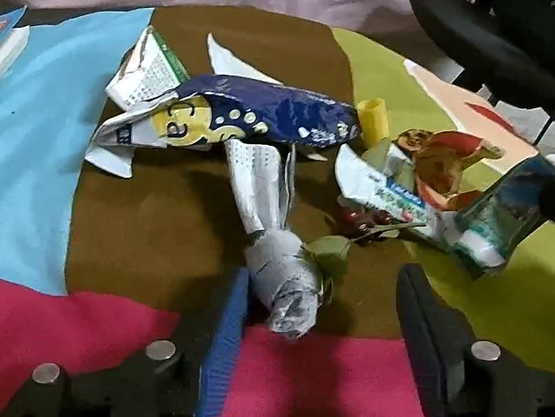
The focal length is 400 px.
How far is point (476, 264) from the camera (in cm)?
16.8
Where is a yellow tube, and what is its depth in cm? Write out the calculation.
Position in the image: (373, 119)
Endpoints: (370, 100), (376, 144)
Span in the image = sqrt((376 - 370)^2 + (144 - 100)^2) = 44 px
True span: about 2.6 cm
Depth = focal length * true span / span in the image = 400 * 2.6 / 44 = 23.6 cm
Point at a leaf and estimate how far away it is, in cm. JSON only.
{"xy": [328, 251], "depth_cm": 12.5}
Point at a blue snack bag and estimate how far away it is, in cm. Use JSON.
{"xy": [266, 119], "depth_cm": 16.0}
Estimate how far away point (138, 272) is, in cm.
12.1
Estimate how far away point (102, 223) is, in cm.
12.8
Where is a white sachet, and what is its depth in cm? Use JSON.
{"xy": [383, 193], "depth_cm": 18.1}
